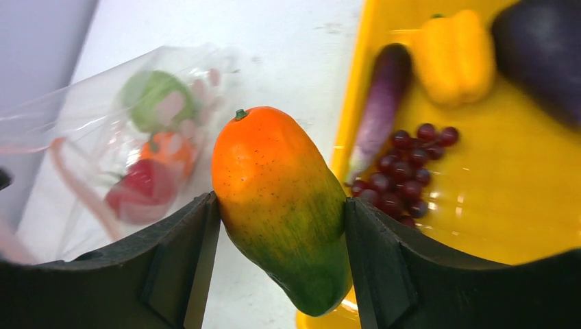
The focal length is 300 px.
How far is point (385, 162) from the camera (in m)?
0.299
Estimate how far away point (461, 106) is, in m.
0.315
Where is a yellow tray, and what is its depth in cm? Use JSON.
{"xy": [503, 195], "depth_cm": 28.5}
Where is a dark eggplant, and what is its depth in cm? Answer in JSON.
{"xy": [535, 25], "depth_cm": 24.7}
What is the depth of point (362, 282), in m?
0.115
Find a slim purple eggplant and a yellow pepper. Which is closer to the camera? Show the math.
Slim purple eggplant: at (392, 65), depth ≈ 31.2 cm
Yellow pepper: at (453, 46), depth ≈ 26.9 cm
Comparison: 26.9 < 31.2
Closer: yellow pepper
